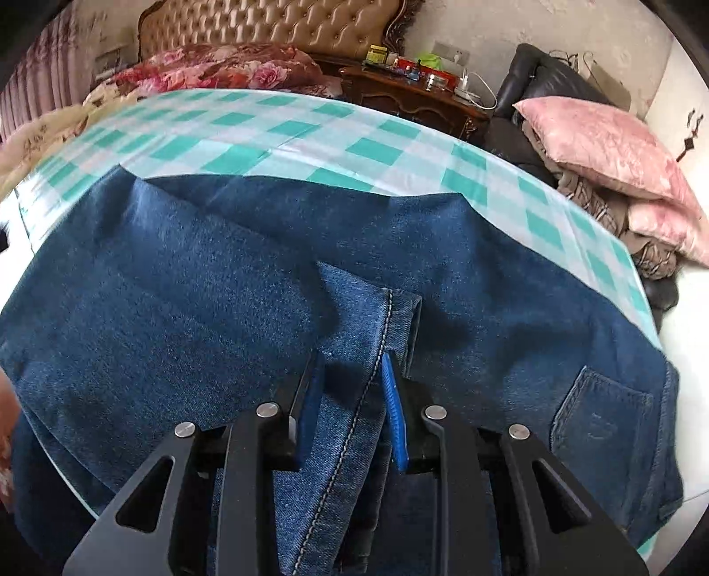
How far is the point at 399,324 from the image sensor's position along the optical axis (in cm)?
13.0

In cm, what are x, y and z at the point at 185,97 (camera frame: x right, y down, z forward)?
(-37.7, -43.1, 39.4)

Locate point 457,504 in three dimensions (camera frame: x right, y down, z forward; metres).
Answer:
(0.022, 0.045, 0.043)

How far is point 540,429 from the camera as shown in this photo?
116 mm

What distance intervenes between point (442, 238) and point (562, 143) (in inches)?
22.80

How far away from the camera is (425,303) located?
0.15 m

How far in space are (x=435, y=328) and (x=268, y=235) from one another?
11.3cm

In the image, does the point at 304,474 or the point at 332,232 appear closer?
the point at 304,474

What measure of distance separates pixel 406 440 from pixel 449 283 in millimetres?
111

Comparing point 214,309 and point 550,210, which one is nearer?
point 214,309

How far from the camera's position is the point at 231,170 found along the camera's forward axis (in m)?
0.23

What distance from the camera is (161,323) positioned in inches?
4.50

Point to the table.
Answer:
(284,129)

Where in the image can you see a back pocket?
[603, 417]

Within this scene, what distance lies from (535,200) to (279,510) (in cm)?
42.9

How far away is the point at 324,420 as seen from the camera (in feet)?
0.34

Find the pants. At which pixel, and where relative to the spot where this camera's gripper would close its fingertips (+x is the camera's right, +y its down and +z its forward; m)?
(222, 275), offset (-0.073, -0.046, 0.006)

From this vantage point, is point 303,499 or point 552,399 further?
point 552,399

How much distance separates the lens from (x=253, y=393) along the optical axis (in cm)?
10.8

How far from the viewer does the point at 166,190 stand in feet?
0.56
